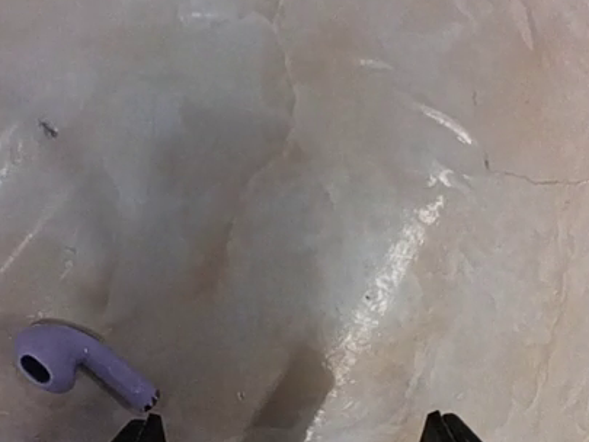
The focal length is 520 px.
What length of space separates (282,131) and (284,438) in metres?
0.07

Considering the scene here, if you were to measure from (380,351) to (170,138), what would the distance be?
7.3cm

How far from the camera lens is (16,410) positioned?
3.88 inches

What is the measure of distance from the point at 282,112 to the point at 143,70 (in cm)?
3.4

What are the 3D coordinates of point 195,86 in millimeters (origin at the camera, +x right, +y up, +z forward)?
(-22, 30, 112)

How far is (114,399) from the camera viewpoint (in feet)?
0.35

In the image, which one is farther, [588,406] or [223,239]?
[588,406]

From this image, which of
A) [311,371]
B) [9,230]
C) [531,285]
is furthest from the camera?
[531,285]

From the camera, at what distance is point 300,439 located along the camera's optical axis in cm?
12.0

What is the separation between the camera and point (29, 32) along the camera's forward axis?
0.10 metres

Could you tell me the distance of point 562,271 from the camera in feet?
0.49

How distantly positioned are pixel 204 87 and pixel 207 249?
3.7cm

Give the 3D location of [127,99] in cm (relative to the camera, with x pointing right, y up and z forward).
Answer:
(-3.7, 2.7, 10.7)

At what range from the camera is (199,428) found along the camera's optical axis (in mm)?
112

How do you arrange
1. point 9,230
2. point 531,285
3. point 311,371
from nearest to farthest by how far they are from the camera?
point 9,230, point 311,371, point 531,285

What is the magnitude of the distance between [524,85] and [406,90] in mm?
45

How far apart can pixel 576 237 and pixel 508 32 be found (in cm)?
6.9

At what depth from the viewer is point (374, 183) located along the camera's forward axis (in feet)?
0.42

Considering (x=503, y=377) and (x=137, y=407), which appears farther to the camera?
(x=503, y=377)

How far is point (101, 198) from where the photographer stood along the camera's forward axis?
4.16 inches

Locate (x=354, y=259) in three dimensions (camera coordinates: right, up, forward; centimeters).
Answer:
(1.5, -0.9, 12.5)

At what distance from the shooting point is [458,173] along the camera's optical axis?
135 mm

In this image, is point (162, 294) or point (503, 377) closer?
point (162, 294)
